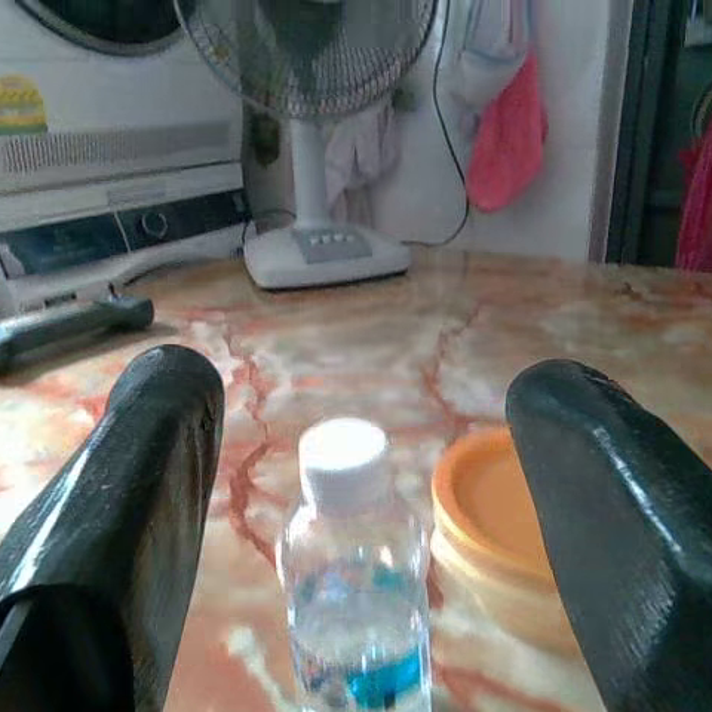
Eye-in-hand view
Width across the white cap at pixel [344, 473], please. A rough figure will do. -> That'd be about 3 centimetres.
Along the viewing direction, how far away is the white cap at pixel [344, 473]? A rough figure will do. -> The white cap at pixel [344, 473] sits about 19 centimetres away.
